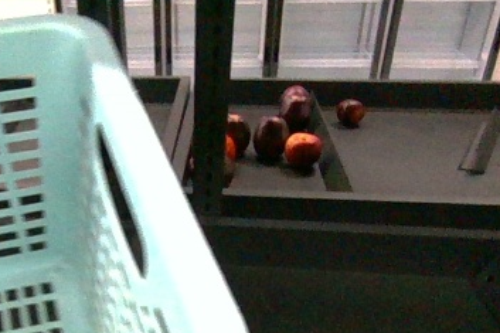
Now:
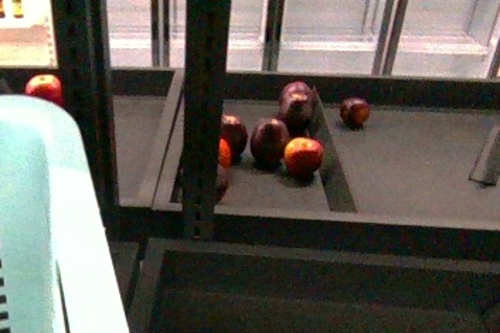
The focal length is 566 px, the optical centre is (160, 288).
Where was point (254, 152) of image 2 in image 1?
[257, 147]
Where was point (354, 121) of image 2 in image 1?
[350, 120]
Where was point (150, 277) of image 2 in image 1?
hidden
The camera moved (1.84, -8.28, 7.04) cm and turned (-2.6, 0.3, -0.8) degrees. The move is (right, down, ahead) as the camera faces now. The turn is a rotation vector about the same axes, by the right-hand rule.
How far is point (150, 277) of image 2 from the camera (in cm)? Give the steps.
Same point in image 1: hidden, so can't triangulate
Estimated depth ≈ 75.7 cm
